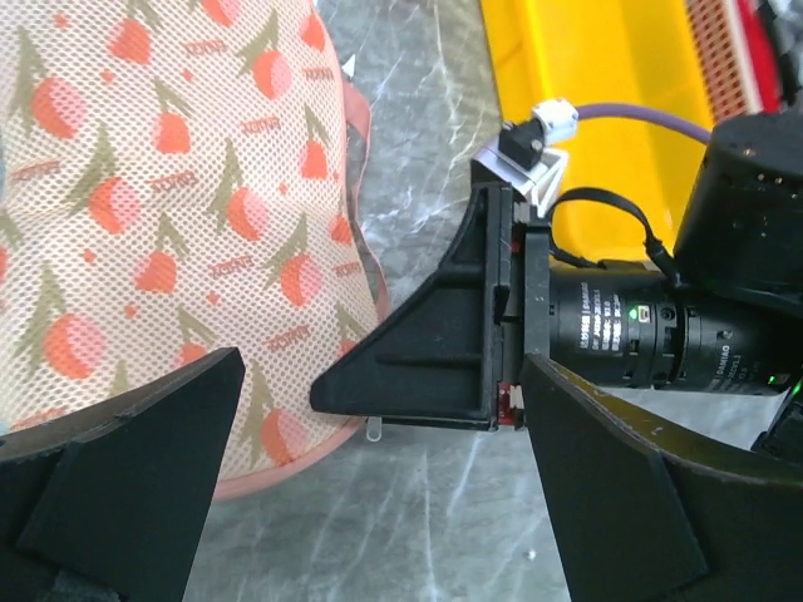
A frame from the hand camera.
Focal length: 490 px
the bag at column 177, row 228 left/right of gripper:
left
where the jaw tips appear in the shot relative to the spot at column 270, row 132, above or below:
below
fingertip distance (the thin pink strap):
25.0 cm
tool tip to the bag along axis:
10.3 cm
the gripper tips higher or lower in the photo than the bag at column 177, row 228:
lower
